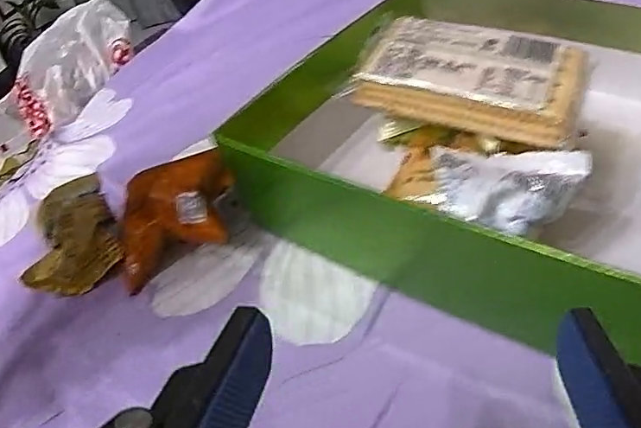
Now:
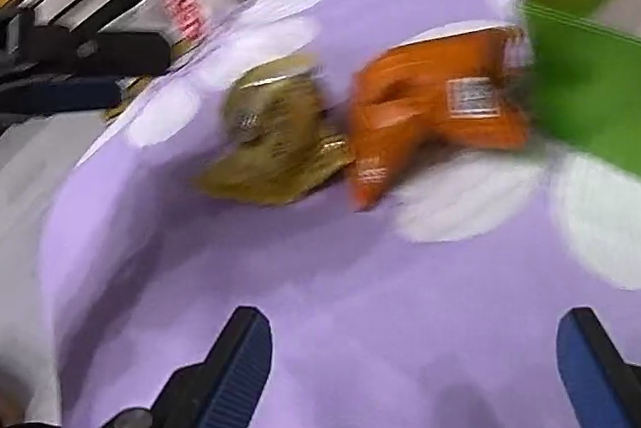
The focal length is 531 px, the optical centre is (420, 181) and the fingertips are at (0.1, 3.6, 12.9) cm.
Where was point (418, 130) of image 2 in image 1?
[159, 234]
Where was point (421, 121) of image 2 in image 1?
[159, 227]
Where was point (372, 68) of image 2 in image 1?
[134, 185]
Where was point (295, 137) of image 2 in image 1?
[82, 242]
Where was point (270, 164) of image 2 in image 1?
[67, 264]
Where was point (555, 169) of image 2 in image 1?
[264, 254]
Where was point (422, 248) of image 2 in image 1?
[168, 322]
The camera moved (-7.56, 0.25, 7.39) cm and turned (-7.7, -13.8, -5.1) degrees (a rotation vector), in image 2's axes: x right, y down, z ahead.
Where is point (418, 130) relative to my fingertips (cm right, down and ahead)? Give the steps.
Same point in image 1: (159, 234)
Lens distortion: too large to triangulate
Estimated depth ~ 22.2 cm
Right of the camera = (x - centre x) * depth / focal length = (418 - 420) * 22.2 / 531 = -0.1 cm
Down from the camera = (y - centre y) * depth / focal length = (130 - 181) * 22.2 / 531 = -2.1 cm
Offset = (right, down, depth) - fingertips = (-0.1, -2.1, 22.2) - (0.1, 3.6, 12.9) = (-0.2, -5.7, 9.3) cm
Would the fingertips close on that exact spot? no
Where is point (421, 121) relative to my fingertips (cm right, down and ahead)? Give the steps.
Same point in image 1: (159, 227)
Lens distortion: too large to triangulate
Estimated depth ~ 21.9 cm
Right of the camera = (x - centre x) * depth / focal length = (421 - 420) * 21.9 / 531 = 0.0 cm
Down from the camera = (y - centre y) * depth / focal length = (121 - 181) * 21.9 / 531 = -2.5 cm
Offset = (right, down, depth) - fingertips = (0.0, -2.5, 21.9) - (0.1, 3.6, 12.9) = (-0.1, -6.1, 9.0) cm
Would the fingertips close on that exact spot? no
